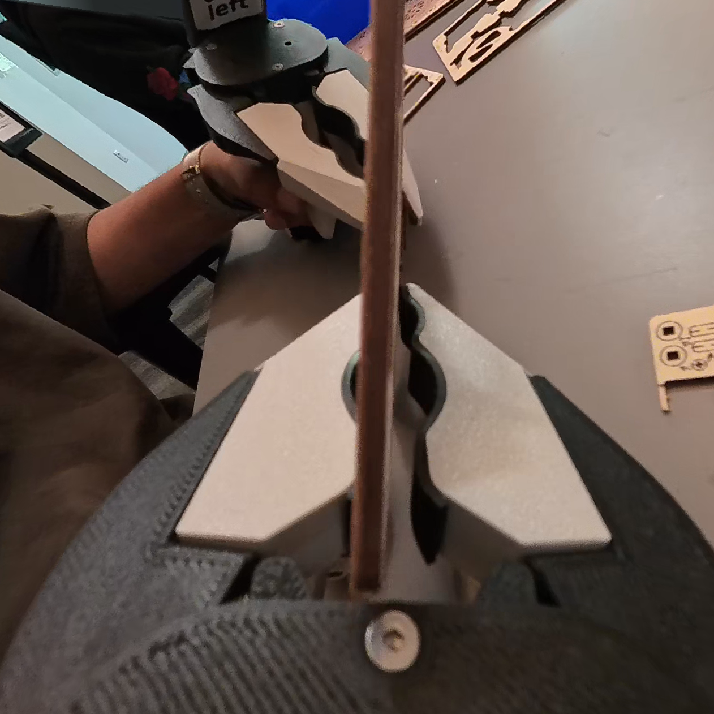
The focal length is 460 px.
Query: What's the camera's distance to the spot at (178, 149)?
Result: approximately 4.281 m
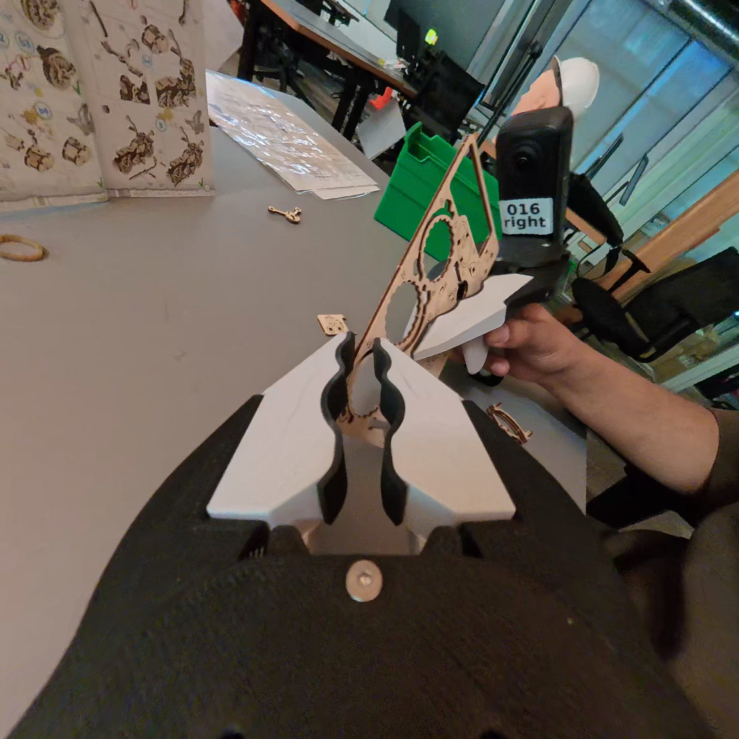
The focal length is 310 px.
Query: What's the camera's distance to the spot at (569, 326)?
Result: approximately 2.290 m
